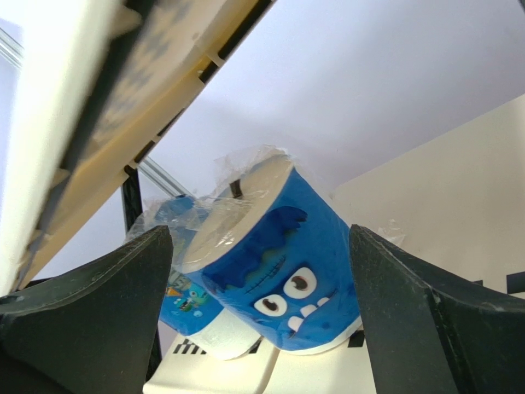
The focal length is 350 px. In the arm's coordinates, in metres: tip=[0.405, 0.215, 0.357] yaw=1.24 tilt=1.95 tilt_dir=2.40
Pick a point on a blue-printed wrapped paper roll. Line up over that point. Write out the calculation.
Blue-printed wrapped paper roll: pixel (284, 262)
Where the gripper would land: (258, 236)
Gap right in the image ≈ -0.020 m, after correcting for the viewing angle (in raw pixels, the point is right of the landing spot)
Gap up in the image ≈ 0.051 m, after correcting for the viewing angle (in raw pixels, the point is below the landing spot)
Image right, in the arm's axes = (cos(yaw), sin(yaw)) = (cos(1.24), sin(1.24)) = (0.325, 0.946)
Image up, in the arm's axes = (-sin(yaw), cos(yaw)) = (-0.946, 0.325)
Move = gap right * image right + gap up * image up = -0.020 * (0.325, 0.946) + 0.051 * (-0.946, 0.325) = (-0.055, -0.002) m
New position = tip + move = (0.405, 0.215) + (-0.055, -0.002) = (0.350, 0.213) m
Length of the move = sqrt((-0.055)^2 + (-0.002)^2) = 0.055 m
Lined up before moving (within 0.02 m)? 0.055 >= 0.02, so no
